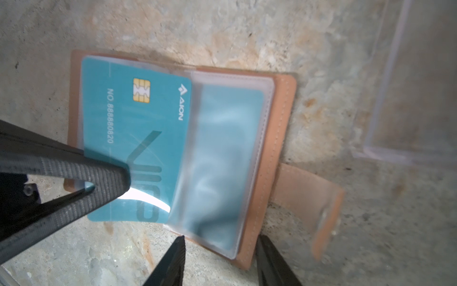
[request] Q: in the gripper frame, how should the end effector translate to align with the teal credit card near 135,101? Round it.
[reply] Left: 0.05 m; up: 0.07 m
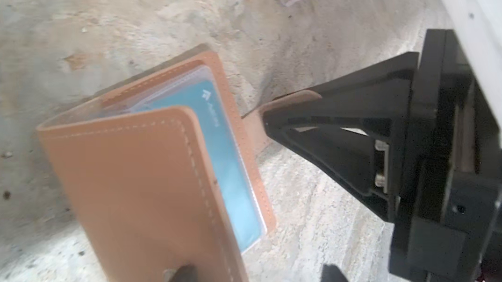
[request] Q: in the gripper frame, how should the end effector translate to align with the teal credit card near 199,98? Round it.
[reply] Left: 0.03 m; up: 0.02 m
